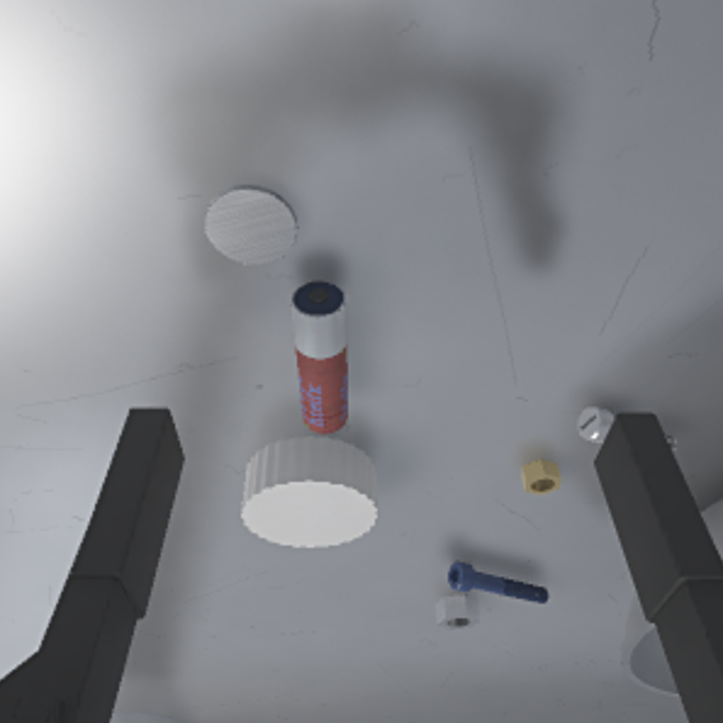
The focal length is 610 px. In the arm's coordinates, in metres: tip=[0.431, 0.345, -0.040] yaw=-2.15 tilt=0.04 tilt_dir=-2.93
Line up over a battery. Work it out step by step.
Battery: pixel (322, 354)
Where the gripper would land: (383, 330)
Error right in the picture ~ -0.017 m
Error up in the picture ~ 0.006 m, after correcting for the viewing angle (in raw pixels, the point is below the landing spot)
Picture right, in the arm's axes = (cos(yaw), sin(yaw)) = (cos(-2.15), sin(-2.15)) = (-0.547, -0.837)
Picture up, in the arm's axes = (-sin(yaw), cos(yaw)) = (0.837, -0.547)
Move = error right * picture right + error up * picture up = -0.017 * (-0.547, -0.837) + 0.006 * (0.837, -0.547) = (0.014, 0.011) m
New position = tip + move = (0.431, 0.345) + (0.014, 0.011) = (0.445, 0.356) m
Length of the move = sqrt(0.014**2 + 0.011**2) = 0.018 m
Lined up already (within 0.02 m)? 0.018 < 0.02, so yes
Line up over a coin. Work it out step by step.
Coin: pixel (251, 225)
Where the gripper would land: (383, 330)
Error right in the picture ~ -0.033 m
Error up in the picture ~ 0.038 m
Picture right, in the arm's axes = (cos(yaw), sin(yaw)) = (cos(-2.15), sin(-2.15)) = (-0.547, -0.837)
Picture up, in the arm's axes = (-sin(yaw), cos(yaw)) = (0.837, -0.547)
Move = error right * picture right + error up * picture up = -0.033 * (-0.547, -0.837) + 0.038 * (0.837, -0.547) = (0.050, 0.007) m
New position = tip + move = (0.431, 0.345) + (0.050, 0.007) = (0.481, 0.352) m
Length of the move = sqrt(0.050**2 + 0.007**2) = 0.050 m
Lined up already (within 0.02 m)? 0.050 >= 0.02, so no
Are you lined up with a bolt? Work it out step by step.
Bolt: pixel (600, 422)
Where the gripper would land: (383, 330)
Error right in the picture ~ 0.070 m
Error up in the picture ~ -0.034 m
Picture right, in the arm's axes = (cos(yaw), sin(yaw)) = (cos(-2.15), sin(-2.15)) = (-0.547, -0.837)
Picture up, in the arm's axes = (-sin(yaw), cos(yaw)) = (0.837, -0.547)
Move = error right * picture right + error up * picture up = 0.070 * (-0.547, -0.837) + (-0.034) * (0.837, -0.547) = (-0.067, -0.040) m
New position = tip + move = (0.431, 0.345) + (-0.067, -0.040) = (0.364, 0.305) m
Length of the move = sqrt((-0.067)**2 + (-0.040)**2) = 0.078 m
Lined up (within 0.02 m)? 0.078 >= 0.02, so no
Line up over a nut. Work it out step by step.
Nut: pixel (541, 478)
Where the gripper would land: (383, 330)
Error right in the picture ~ 0.060 m
Error up in the picture ~ -0.070 m
Picture right, in the arm's axes = (cos(yaw), sin(yaw)) = (cos(-2.15), sin(-2.15)) = (-0.547, -0.837)
Picture up, in the arm's axes = (-sin(yaw), cos(yaw)) = (0.837, -0.547)
Move = error right * picture right + error up * picture up = 0.060 * (-0.547, -0.837) + (-0.070) * (0.837, -0.547) = (-0.091, -0.012) m
New position = tip + move = (0.431, 0.345) + (-0.091, -0.012) = (0.340, 0.333) m
Length of the move = sqrt((-0.091)**2 + (-0.012)**2) = 0.092 m
Lined up already (within 0.02 m)? 0.092 >= 0.02, so no
